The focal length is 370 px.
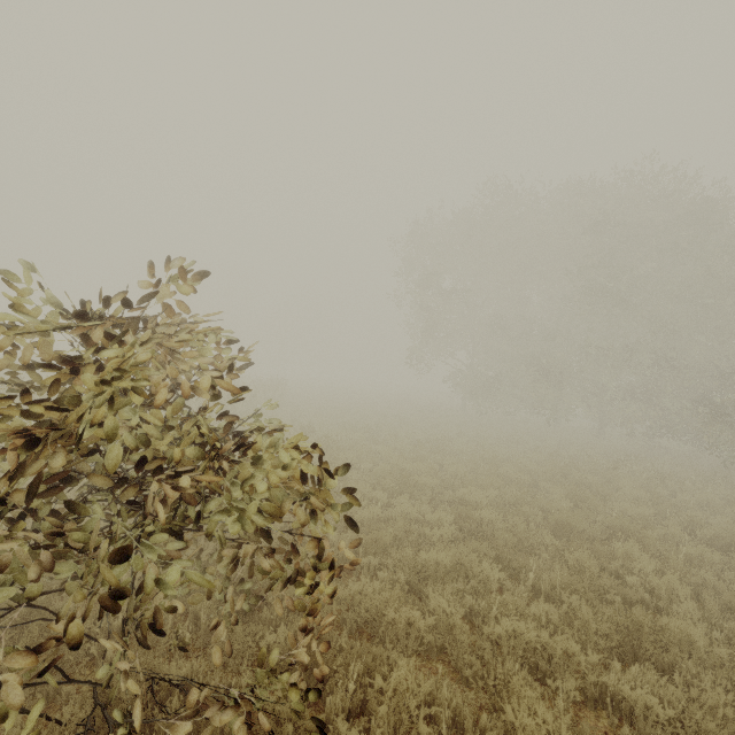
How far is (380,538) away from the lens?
6176 mm

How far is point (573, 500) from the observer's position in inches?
397

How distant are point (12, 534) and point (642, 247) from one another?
25.1 metres

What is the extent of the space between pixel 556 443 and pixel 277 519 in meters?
20.4

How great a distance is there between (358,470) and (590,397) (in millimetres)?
20113

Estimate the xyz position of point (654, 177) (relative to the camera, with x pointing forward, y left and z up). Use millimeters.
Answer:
(20719, -16154, 10715)

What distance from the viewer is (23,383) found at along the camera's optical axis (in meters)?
3.17

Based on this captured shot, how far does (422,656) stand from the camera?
443 cm

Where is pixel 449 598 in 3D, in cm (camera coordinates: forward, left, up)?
(501, -112, -315)

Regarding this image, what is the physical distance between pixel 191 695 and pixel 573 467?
1380cm

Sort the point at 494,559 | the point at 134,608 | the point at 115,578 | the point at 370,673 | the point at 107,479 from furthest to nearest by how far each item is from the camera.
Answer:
the point at 494,559
the point at 370,673
the point at 134,608
the point at 107,479
the point at 115,578

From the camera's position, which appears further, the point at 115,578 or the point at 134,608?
the point at 134,608

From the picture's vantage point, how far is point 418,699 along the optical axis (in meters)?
3.15

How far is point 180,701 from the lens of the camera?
3164 mm

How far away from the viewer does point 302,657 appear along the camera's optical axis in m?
3.28

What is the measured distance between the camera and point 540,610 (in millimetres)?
4828

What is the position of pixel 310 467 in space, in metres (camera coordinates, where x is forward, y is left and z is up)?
(3.01, 0.47, -0.82)

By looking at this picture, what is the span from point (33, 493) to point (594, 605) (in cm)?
669

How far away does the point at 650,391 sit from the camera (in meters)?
20.5

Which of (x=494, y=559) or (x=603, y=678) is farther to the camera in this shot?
(x=494, y=559)

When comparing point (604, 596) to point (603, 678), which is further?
point (604, 596)

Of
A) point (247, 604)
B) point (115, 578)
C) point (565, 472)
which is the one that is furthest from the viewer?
point (565, 472)

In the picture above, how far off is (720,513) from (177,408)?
14.1 meters
